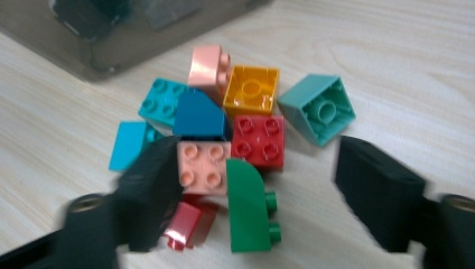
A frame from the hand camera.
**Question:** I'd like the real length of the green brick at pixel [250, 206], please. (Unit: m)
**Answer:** 0.042

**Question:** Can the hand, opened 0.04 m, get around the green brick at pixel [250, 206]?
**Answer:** yes

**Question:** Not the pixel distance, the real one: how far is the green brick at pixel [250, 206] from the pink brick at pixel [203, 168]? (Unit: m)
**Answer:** 0.039

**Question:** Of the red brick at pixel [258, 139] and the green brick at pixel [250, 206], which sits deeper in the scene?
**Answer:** red brick

